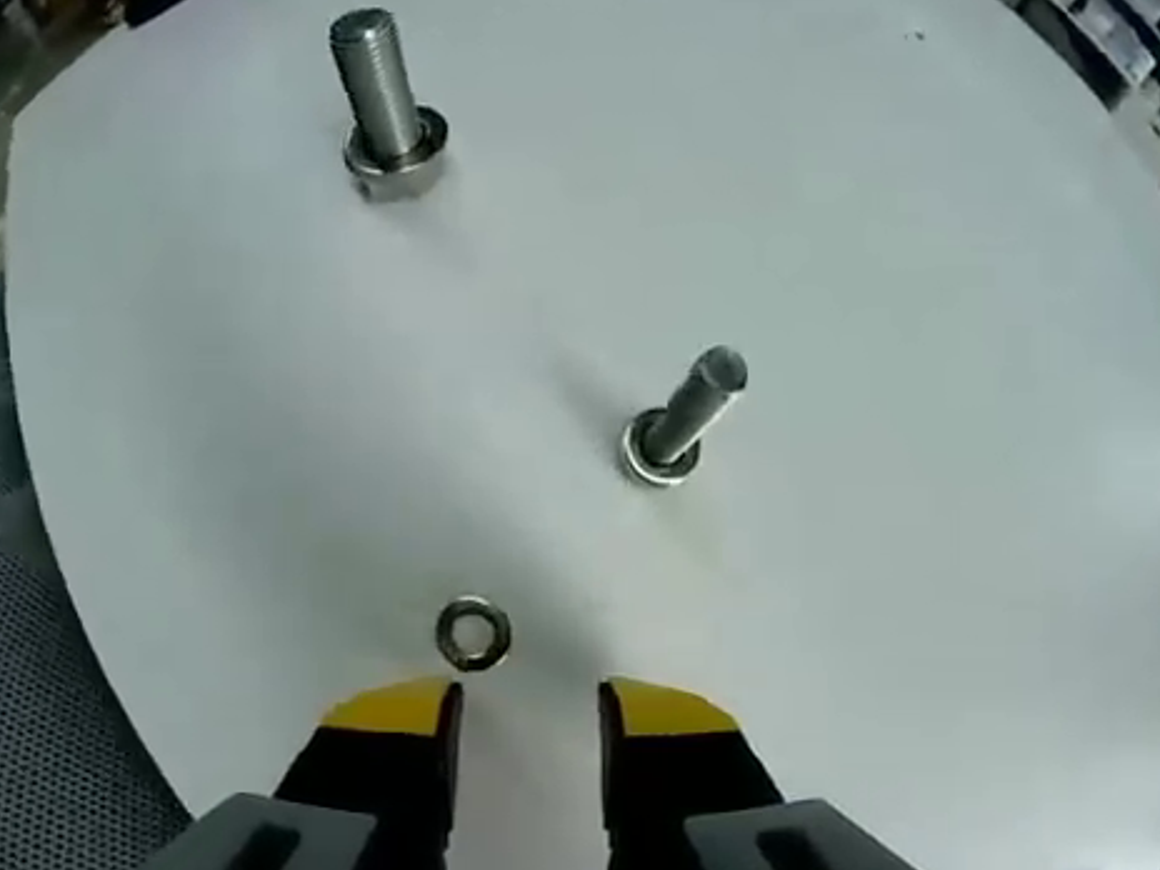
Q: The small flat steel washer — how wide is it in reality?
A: Around 0.8 inches.
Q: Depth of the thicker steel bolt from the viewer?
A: Around 5.1 inches.
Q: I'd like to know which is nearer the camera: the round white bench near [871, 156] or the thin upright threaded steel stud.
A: The thin upright threaded steel stud.
